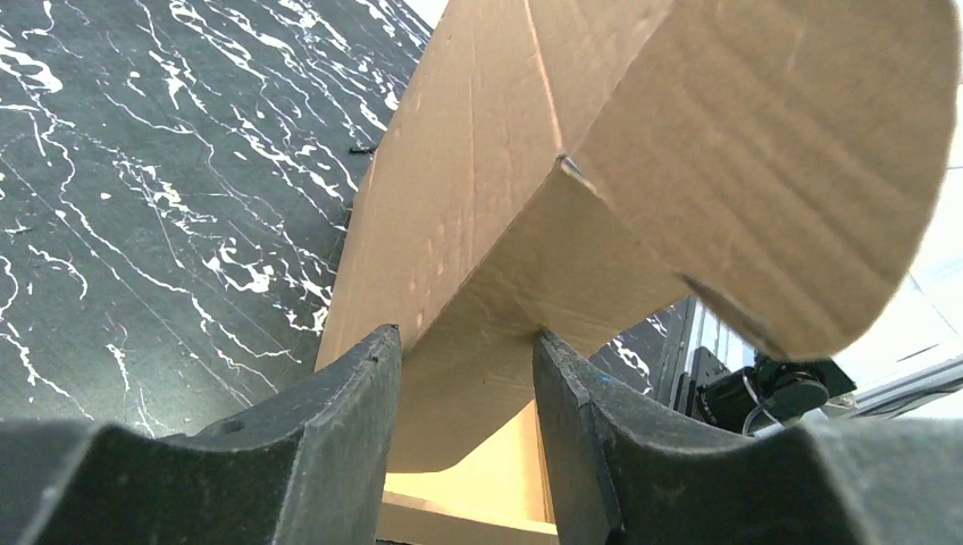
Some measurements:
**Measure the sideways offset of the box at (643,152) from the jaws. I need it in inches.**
1.4 right

